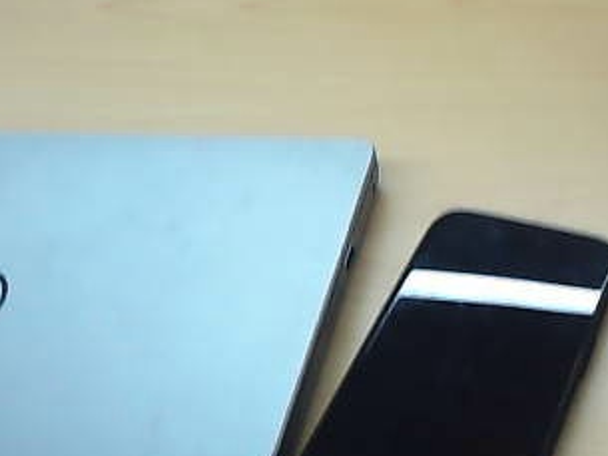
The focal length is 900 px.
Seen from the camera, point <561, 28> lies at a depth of 488 millimetres.
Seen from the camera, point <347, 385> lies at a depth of 335 millimetres.
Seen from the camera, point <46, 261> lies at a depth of 408 millimetres.
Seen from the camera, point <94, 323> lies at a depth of 375 millimetres.
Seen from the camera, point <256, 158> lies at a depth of 429 millimetres.
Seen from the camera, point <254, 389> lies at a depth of 333 millimetres.
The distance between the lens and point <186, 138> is 451 millimetres.
